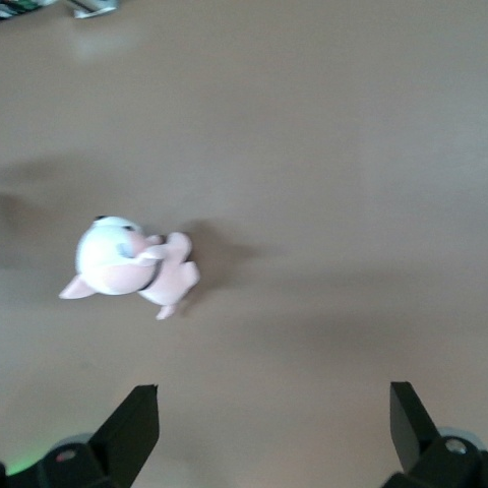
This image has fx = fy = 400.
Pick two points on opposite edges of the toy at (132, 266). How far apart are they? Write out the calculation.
Actual span ~ 18.7 cm
Opposite edges: (76, 254), (196, 281)
Span in the image = sqrt((196 - 76)**2 + (281 - 254)**2) = 123 px
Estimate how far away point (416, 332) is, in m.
0.566
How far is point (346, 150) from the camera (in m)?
0.571
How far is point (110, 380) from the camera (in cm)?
76.1
